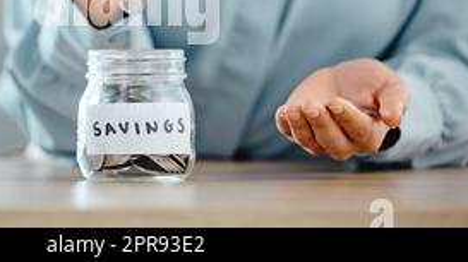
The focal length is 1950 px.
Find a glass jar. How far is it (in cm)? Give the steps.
Position in the image: (136, 117)
Edge pixels: (134, 178), (136, 50)
Size in pixels = √((136 - 134)² + (178 - 50)²) = 128 px
True size ≈ 9.5 cm
Depth = focal length × true size / size in pixels = 1950 × 9.5 / 128 = 144.7 cm
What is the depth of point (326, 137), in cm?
144.4
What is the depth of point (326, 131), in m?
1.436
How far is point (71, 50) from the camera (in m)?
1.657
